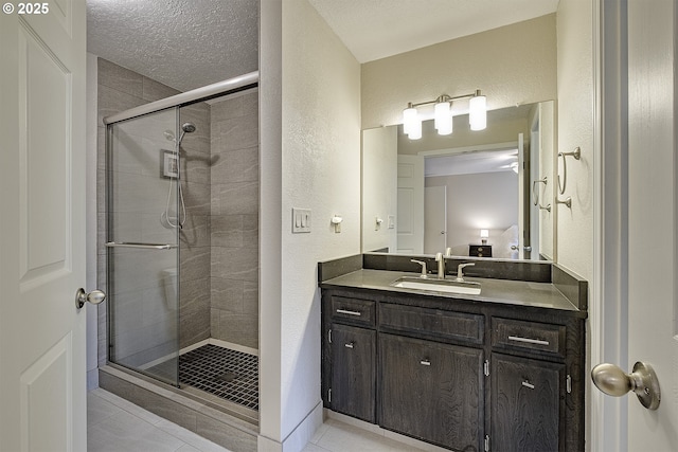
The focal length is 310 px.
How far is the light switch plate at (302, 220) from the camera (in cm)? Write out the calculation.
Endpoints: (301, 208), (301, 233)
Physical size ≈ 13.2 cm
Size in pixels = 233 - 208 = 25 px
Distance from the camera = focal length · physical size / size in pixels = 310 · 13.2 / 25 = 163.7 cm
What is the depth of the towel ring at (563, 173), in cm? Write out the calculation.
Endpoints: (563, 151), (562, 194)
Physical size ≈ 20.5 cm
Size in pixels = √((563 - 562)² + (194 - 151)²) = 43 px
Distance from the camera = focal length · physical size / size in pixels = 310 · 20.5 / 43 = 147.8 cm
